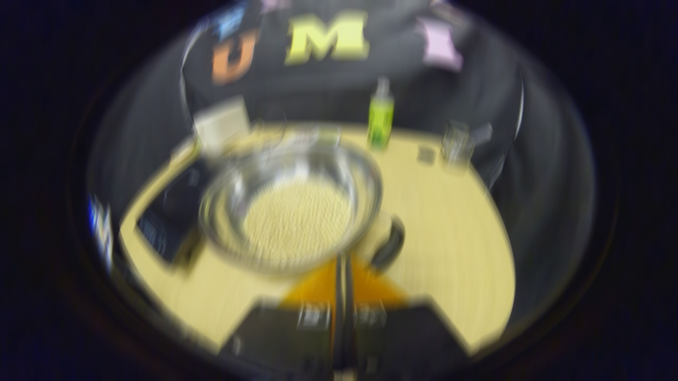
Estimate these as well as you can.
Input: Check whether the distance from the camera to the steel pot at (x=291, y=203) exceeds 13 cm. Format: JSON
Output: {"result": true}
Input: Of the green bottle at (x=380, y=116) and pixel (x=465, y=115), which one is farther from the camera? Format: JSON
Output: {"result": "pixel (x=465, y=115)"}
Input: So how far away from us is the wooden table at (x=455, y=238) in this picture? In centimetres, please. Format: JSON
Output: {"result_cm": 22.5}
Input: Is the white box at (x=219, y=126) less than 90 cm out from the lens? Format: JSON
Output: {"result": true}
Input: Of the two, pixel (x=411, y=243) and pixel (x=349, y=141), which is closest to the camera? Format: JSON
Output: {"result": "pixel (x=411, y=243)"}
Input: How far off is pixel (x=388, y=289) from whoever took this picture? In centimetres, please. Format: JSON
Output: {"result_cm": 9.3}
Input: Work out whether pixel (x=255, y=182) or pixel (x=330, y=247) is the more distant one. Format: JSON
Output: {"result": "pixel (x=255, y=182)"}
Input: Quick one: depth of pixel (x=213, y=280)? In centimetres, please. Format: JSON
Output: {"result_cm": 16.8}
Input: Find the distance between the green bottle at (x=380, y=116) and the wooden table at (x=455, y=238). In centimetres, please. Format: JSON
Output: {"result_cm": 34.9}
